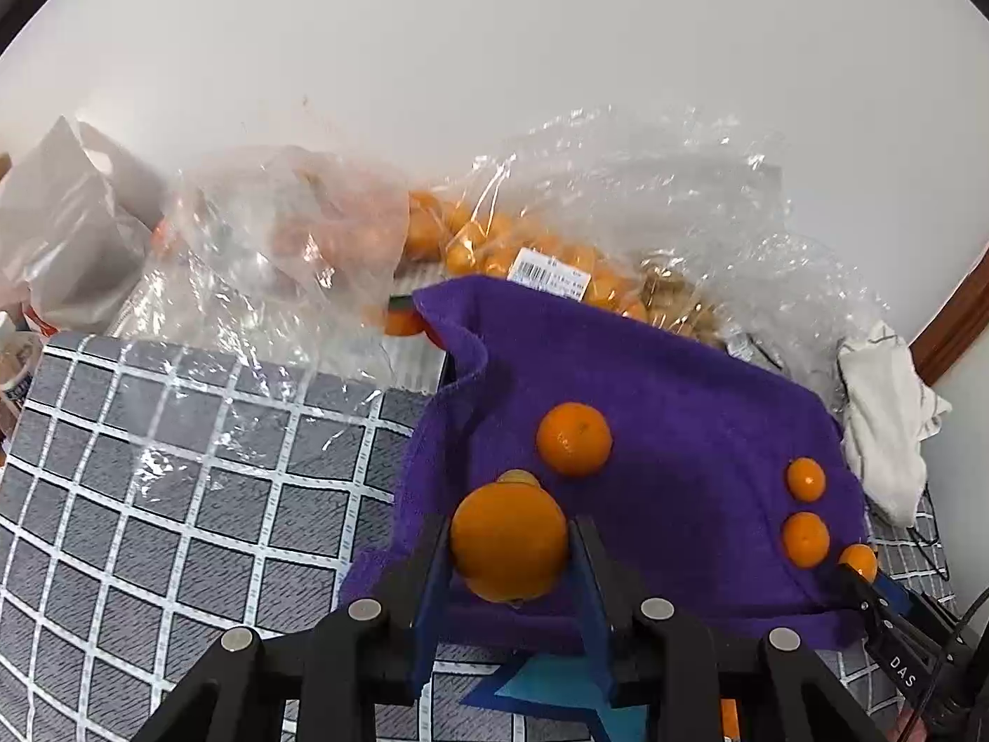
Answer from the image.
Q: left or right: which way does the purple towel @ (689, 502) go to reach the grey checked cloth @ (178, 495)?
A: left
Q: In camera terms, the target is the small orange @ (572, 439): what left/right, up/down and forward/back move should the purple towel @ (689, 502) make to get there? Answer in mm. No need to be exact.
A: left by 82, up by 43 and back by 33
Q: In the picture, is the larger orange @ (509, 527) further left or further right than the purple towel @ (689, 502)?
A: left
